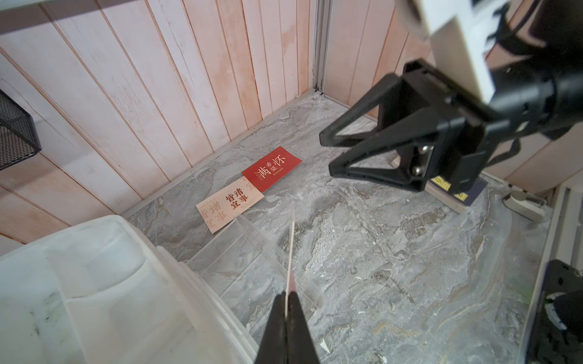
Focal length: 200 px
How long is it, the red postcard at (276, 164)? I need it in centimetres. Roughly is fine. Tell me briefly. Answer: Roughly 13 cm.
